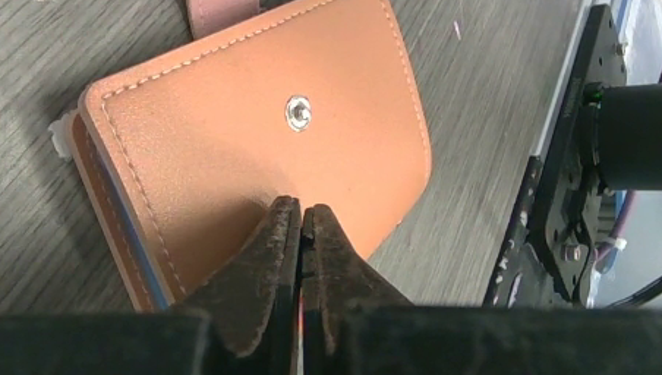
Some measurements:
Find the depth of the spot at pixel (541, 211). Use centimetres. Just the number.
32.7
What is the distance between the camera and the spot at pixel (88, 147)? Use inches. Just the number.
5.0
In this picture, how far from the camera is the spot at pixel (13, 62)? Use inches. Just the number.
4.6
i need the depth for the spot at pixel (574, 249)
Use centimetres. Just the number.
34.5
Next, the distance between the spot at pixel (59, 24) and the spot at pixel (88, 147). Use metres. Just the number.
0.025
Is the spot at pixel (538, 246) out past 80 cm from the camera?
No.
